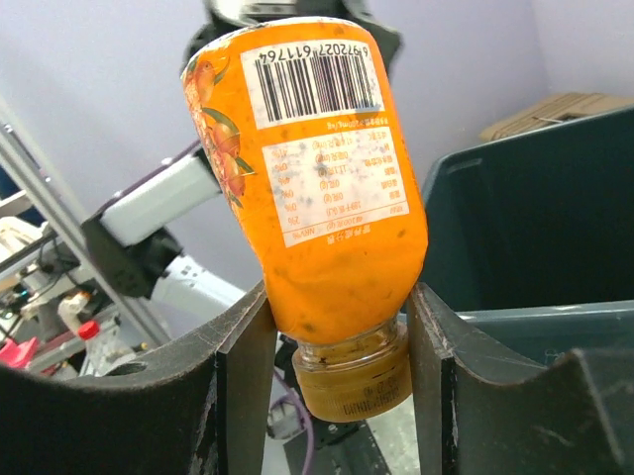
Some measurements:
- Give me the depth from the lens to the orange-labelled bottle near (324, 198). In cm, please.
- 11.6 centimetres
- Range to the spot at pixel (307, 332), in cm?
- 12.4 centimetres
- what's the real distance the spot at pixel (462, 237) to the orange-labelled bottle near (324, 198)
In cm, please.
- 37.2 centimetres
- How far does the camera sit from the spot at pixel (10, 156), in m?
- 0.742 metres
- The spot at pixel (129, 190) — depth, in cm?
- 57.6 centimetres
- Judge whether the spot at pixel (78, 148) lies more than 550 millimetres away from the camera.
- yes
